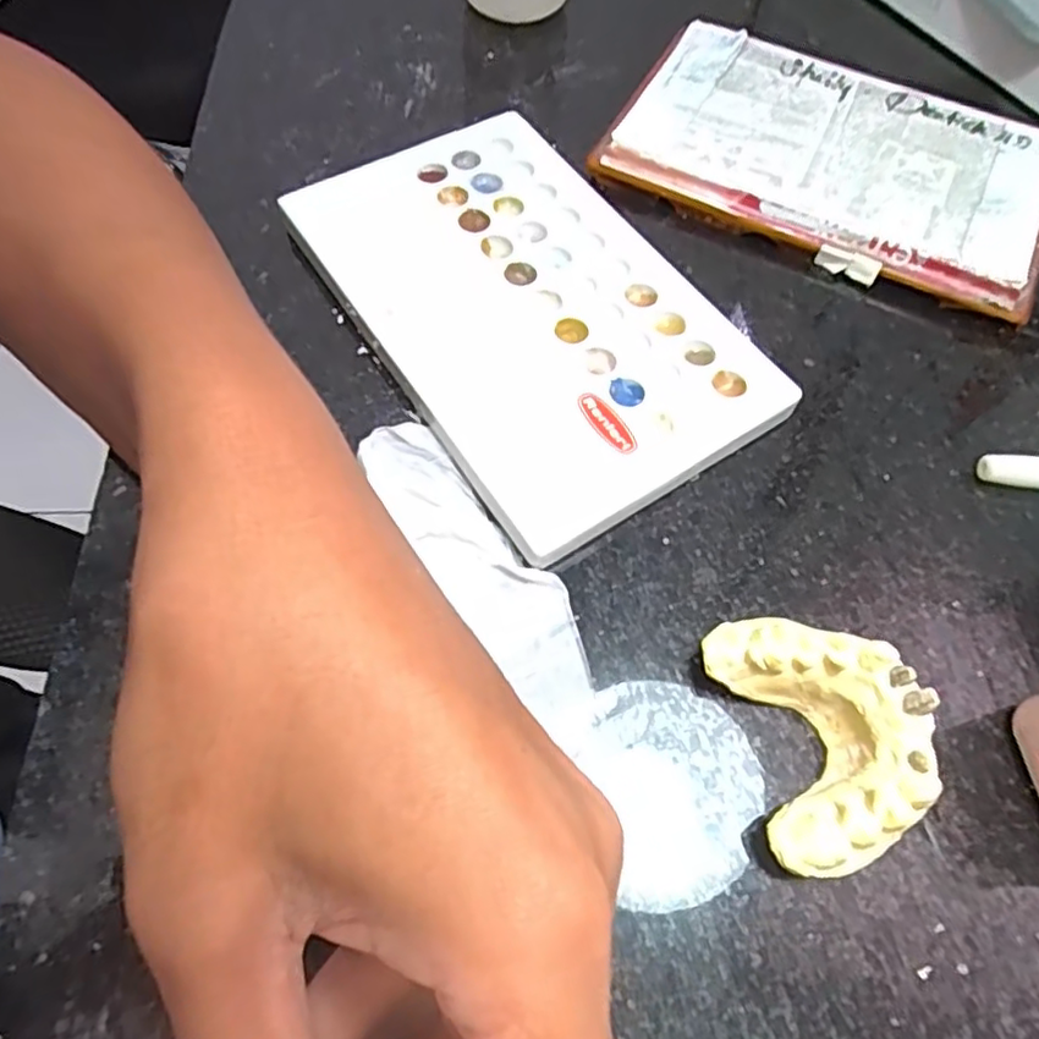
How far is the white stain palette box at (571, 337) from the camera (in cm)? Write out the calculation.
Endpoints: (419, 143), (673, 489)
Physical size: about 13.4 cm
Apparent size = sqrt((673 - 419)^2 + (489 - 143)^2) = 429 px
Focal length: about 720 px
Depth = focal length * physical size / apparent size = 720 * 13.4 / 429 = 22.5 cm
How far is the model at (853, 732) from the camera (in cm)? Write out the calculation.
Endpoints: (805, 624), (805, 878)
Physical size: about 5.7 cm
Apparent size = 878 - 624 = 254 px
Depth = focal length * physical size / apparent size = 720 * 5.7 / 254 = 16.2 cm
